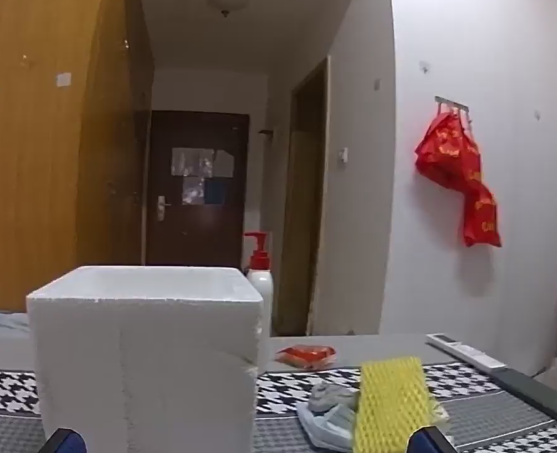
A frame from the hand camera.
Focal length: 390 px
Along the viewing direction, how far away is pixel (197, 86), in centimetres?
approx. 394.2 centimetres

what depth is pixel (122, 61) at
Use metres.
approx. 2.077 metres

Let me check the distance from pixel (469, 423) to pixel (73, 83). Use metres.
approx. 1.654 metres

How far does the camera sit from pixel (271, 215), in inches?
approx. 139.2 inches

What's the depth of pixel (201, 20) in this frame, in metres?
approx. 2.808 metres

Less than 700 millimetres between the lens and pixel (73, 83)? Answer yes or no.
no

